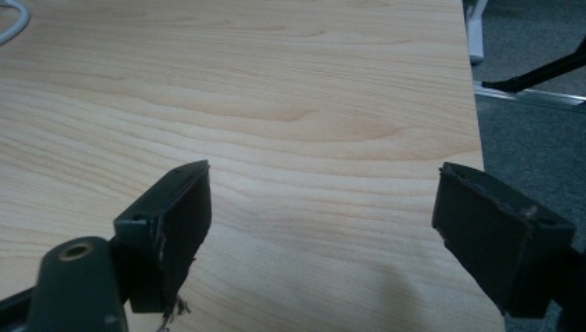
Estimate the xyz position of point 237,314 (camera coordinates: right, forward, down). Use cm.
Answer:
(-2.0, 10.9, 5.4)

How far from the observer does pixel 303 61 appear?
21.3 centimetres

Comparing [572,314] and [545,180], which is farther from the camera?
[545,180]

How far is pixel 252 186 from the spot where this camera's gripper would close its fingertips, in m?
0.04

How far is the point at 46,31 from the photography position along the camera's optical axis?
260 mm

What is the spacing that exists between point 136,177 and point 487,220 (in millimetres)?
149

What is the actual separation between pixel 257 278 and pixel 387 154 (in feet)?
0.29

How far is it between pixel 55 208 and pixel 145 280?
10.9 centimetres

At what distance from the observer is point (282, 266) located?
120mm

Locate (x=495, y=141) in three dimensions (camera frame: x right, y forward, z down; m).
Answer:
(0.656, 0.964, -0.077)

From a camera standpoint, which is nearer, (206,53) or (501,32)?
(206,53)

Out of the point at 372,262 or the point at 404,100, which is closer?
the point at 372,262

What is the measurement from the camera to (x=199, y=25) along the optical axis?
0.26 m

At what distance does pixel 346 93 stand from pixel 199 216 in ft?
0.43

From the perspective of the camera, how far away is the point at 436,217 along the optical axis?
0.10 m

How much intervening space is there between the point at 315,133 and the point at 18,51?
0.25 metres

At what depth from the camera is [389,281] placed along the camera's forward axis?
0.375 feet

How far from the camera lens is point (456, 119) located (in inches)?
6.68

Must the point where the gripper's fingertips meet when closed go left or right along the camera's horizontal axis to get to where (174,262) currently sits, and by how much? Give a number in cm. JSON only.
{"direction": "left", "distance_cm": 3.7}

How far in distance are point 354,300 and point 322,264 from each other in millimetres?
18

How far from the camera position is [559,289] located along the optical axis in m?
0.06

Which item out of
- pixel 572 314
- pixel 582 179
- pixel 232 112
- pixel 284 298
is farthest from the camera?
pixel 582 179

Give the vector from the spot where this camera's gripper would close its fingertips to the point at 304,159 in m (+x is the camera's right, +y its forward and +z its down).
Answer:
(-0.003, 0.043, -0.010)

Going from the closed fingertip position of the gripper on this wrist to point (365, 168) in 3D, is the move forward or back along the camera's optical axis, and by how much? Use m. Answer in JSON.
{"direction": "forward", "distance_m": 0.038}

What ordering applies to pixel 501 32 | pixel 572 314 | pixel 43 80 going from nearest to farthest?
1. pixel 572 314
2. pixel 43 80
3. pixel 501 32

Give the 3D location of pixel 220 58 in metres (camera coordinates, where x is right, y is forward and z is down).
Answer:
(-0.053, 0.220, -0.078)

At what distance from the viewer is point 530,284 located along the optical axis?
65mm
